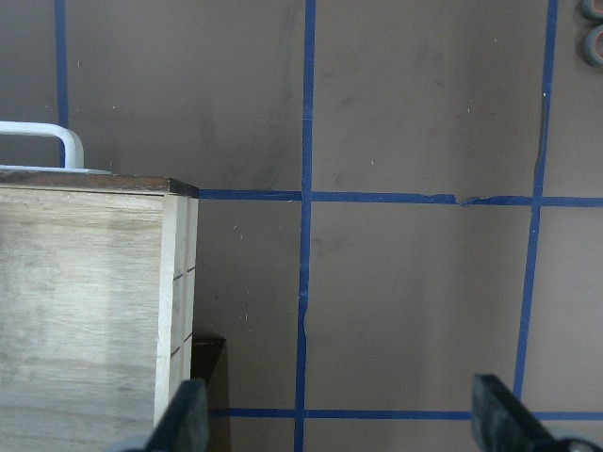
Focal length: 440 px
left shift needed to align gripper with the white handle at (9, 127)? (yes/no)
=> yes
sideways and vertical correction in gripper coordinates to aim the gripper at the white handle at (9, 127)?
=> 21.3 cm to the left; 11.1 cm up
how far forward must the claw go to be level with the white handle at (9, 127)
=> 14.6 cm
